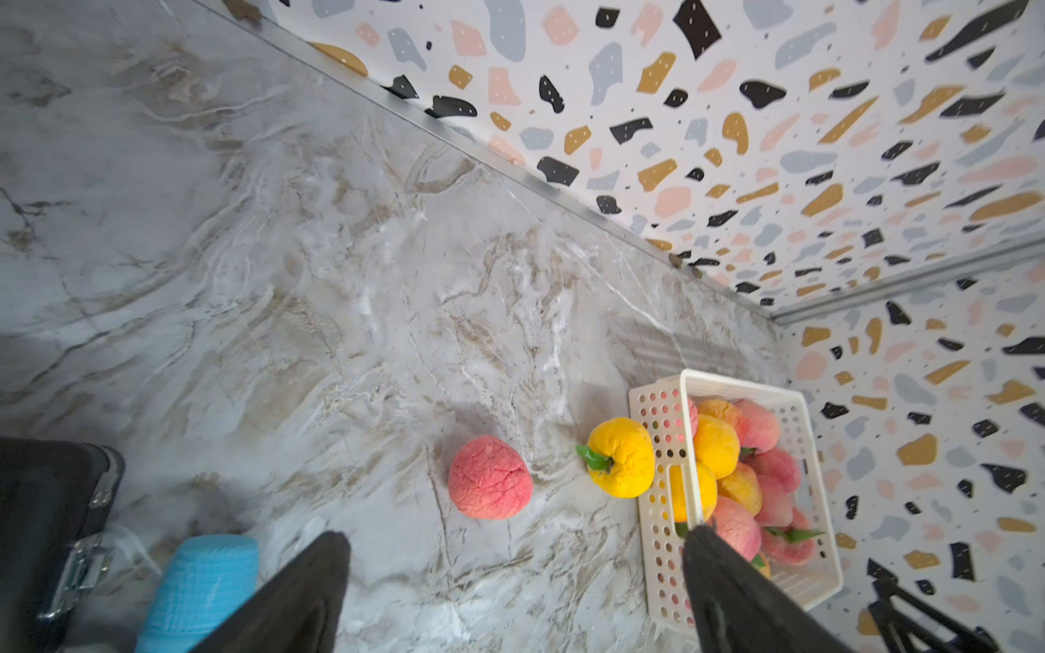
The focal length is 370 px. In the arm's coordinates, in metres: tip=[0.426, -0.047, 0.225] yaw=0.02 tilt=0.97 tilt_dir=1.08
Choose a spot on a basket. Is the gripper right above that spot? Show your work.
Basket: at (658, 406)
Where the gripper would land: (344, 503)
Gap right in the picture ≈ 0.306 m
Gap up in the picture ≈ 0.084 m
Picture right, in the arm's axes = (cos(yaw), sin(yaw)) = (cos(0.02), sin(0.02)) = (1.000, 0.020)
Picture up, in the arm's axes = (-sin(yaw), cos(yaw)) = (-0.020, 1.000)
Move = gap right * picture right + gap up * picture up = 0.306 * (1.000, 0.020) + 0.084 * (-0.020, 1.000) = (0.304, 0.090) m
Target = tip + move = (0.426, -0.047) + (0.304, 0.090) = (0.730, 0.043) m
Length of the move = sqrt(0.304^2 + 0.090^2) = 0.317 m
Lined up (within 0.02 m)? 0.317 >= 0.02, so no
